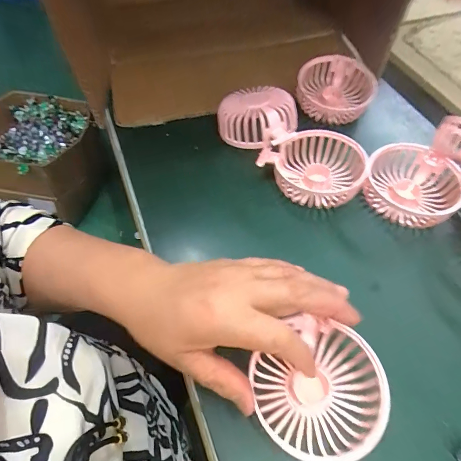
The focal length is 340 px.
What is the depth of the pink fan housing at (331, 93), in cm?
42.6
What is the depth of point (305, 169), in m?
0.339
